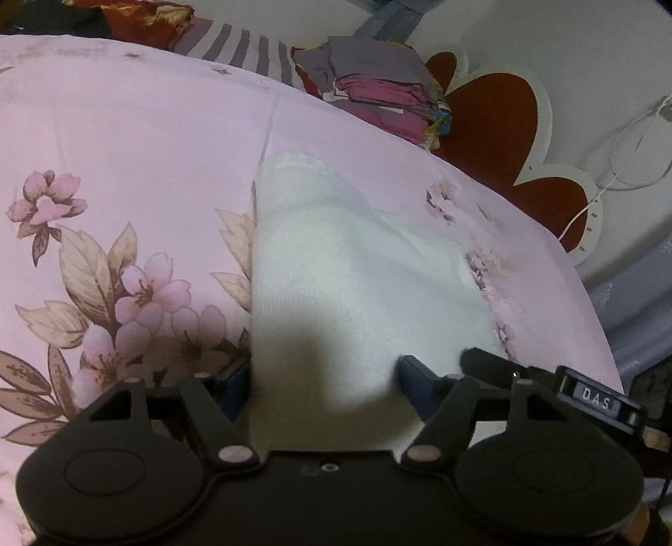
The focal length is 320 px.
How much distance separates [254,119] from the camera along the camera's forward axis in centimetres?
26.0

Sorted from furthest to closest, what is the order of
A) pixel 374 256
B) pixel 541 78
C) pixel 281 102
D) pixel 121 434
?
pixel 541 78 > pixel 281 102 > pixel 374 256 > pixel 121 434

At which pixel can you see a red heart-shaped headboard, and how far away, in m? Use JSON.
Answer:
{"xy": [501, 124], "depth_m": 1.085}

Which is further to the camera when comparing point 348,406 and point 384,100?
point 384,100

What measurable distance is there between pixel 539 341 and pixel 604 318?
603mm

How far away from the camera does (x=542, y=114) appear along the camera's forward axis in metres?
0.92

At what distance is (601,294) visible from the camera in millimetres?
690

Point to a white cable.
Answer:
[631,154]

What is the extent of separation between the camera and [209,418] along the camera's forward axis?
72mm

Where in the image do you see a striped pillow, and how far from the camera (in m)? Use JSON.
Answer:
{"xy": [244, 47], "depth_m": 1.052}

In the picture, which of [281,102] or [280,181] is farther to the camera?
[281,102]

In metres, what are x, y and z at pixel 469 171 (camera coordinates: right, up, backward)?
(0.557, 0.430, -1.208)

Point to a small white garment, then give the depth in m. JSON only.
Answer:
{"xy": [338, 261], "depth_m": 0.163}

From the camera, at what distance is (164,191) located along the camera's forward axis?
0.547 feet

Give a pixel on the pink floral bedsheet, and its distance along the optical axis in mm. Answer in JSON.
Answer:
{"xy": [124, 145], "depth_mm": 166}

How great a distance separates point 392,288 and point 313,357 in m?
0.06

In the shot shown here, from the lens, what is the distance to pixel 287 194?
0.19 m

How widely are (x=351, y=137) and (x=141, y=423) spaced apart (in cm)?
34.5

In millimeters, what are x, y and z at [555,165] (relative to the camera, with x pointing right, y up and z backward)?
(781, 390, -890)

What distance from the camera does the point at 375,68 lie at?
110.4cm

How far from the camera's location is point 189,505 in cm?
4.0

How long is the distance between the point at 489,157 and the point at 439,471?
4.386 feet
